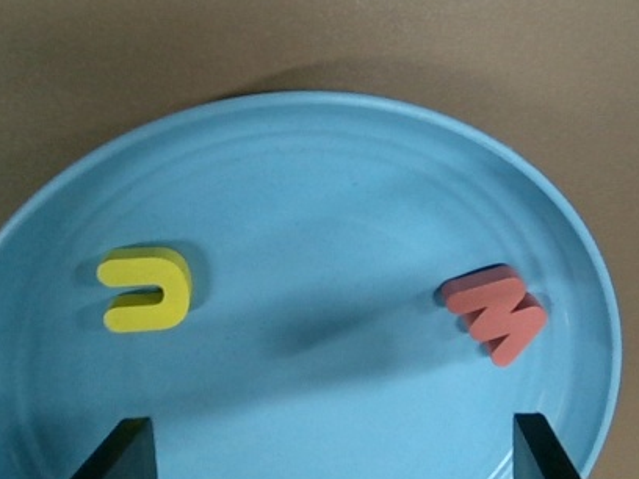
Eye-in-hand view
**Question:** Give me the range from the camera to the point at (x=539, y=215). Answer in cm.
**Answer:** around 17.4 centimetres

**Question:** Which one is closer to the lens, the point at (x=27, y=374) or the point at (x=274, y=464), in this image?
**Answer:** the point at (x=27, y=374)

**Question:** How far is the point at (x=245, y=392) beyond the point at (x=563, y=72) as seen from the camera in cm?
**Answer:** around 2.8 centimetres

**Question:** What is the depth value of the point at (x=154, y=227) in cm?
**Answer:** around 17.6 centimetres

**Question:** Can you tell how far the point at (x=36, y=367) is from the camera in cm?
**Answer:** around 18.6 centimetres

